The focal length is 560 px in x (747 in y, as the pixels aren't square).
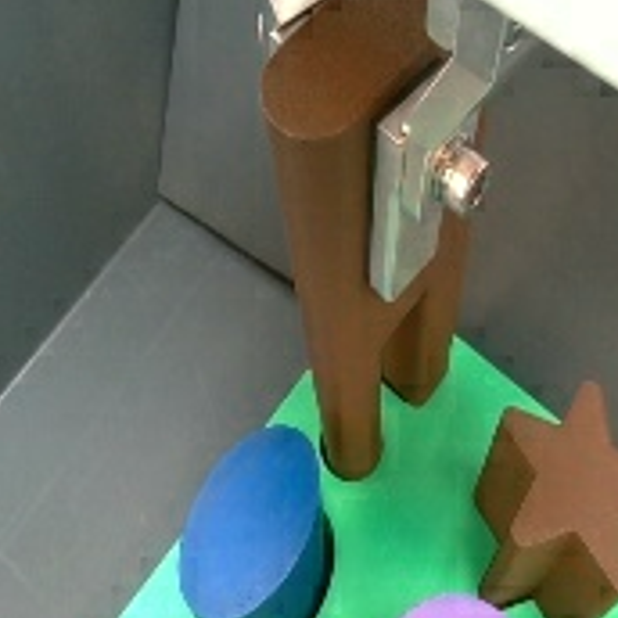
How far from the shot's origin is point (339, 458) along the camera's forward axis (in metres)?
0.203

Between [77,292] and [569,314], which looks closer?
[569,314]

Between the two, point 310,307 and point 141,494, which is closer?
point 310,307

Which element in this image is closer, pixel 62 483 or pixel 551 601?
pixel 551 601

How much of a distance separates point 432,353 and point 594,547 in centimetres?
7.5

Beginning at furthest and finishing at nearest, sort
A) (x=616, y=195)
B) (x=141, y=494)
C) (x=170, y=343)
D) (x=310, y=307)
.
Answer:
(x=170, y=343)
(x=141, y=494)
(x=616, y=195)
(x=310, y=307)

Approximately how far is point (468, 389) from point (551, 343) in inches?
2.52

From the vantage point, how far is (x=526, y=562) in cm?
17.1

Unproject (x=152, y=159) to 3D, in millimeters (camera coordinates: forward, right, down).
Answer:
(368, -101, -72)

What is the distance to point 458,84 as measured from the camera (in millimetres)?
107

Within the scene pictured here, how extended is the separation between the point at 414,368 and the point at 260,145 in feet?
0.544

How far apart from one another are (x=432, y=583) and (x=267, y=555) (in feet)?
0.192

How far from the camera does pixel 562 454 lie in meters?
0.176

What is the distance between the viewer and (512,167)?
0.891 feet

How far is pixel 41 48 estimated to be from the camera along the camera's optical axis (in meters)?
0.298

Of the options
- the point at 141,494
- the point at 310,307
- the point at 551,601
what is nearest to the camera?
the point at 310,307

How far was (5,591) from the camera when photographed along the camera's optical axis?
265 millimetres

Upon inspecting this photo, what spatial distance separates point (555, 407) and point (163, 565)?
0.625 feet

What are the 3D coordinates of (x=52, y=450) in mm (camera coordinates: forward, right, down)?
(297, -134, 56)

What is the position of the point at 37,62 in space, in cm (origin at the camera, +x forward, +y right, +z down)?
(29.8, -14.1, -9.6)

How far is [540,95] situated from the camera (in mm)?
263

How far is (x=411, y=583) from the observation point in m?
0.192

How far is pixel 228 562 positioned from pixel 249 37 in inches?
9.25
